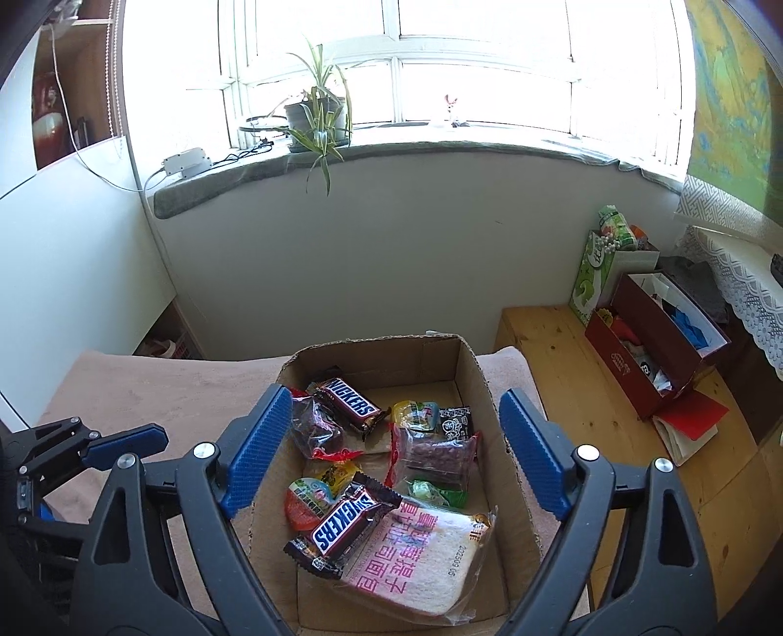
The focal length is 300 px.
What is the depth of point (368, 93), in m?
1.072
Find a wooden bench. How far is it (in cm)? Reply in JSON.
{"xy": [563, 352], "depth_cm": 65.3}
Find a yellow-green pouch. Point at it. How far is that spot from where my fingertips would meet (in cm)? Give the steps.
Where the fingertips would meet: pixel (395, 391), depth ~ 12.9 cm
Yellow-green pouch: pixel (416, 414), depth ~ 25.4 cm
Ahead = object depth - fingertip depth = 25.4 - 12.9 = 12.5 cm
Right of the fingertips ~ 1.9 cm
Down from the fingertips ~ 5.6 cm
Distance = sqrt(ahead**2 + right**2 + down**2) = sqrt(12.5**2 + 1.9**2 + 5.6**2) = 13.8 cm
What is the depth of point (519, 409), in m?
0.096
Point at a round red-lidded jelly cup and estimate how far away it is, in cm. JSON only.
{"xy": [306, 502], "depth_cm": 18.4}
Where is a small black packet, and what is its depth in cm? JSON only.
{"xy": [455, 421], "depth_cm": 24.9}
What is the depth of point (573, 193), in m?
0.598
